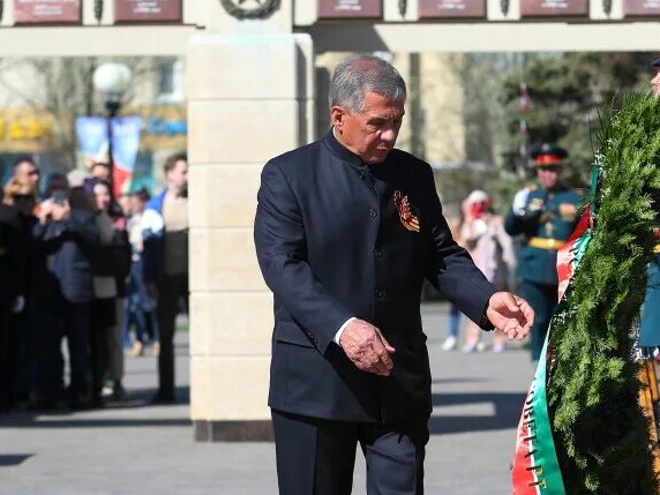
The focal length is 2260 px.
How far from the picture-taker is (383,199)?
7.15 metres

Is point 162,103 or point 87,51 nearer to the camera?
point 87,51

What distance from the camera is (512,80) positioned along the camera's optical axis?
39.2m

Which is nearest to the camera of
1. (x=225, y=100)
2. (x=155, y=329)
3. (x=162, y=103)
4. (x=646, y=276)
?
(x=646, y=276)

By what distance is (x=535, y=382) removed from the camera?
669 centimetres

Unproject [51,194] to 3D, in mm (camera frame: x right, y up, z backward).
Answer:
(-2418, 459, -19721)

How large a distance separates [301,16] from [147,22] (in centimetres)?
100

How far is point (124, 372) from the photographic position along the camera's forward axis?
2238cm

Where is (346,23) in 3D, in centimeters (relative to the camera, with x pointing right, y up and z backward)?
(11, 147, -1487)

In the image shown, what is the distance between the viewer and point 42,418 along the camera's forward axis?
58.3 feet

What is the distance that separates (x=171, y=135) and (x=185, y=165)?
4008 cm

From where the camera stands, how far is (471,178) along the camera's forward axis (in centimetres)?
5089

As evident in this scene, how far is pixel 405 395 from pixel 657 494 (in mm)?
845

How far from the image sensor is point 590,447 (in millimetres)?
6823

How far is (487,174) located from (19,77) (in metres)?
18.1

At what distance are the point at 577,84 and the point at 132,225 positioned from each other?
1475 centimetres

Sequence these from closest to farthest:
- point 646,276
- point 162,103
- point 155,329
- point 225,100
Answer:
point 646,276 → point 225,100 → point 155,329 → point 162,103

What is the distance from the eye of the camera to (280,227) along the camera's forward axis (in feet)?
23.2

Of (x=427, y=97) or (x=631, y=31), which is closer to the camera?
(x=631, y=31)

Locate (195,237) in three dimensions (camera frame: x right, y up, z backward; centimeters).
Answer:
(-88, 7, -1478)

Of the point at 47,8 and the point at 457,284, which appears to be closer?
the point at 457,284

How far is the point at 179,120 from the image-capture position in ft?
196

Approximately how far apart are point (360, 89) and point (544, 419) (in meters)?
1.20
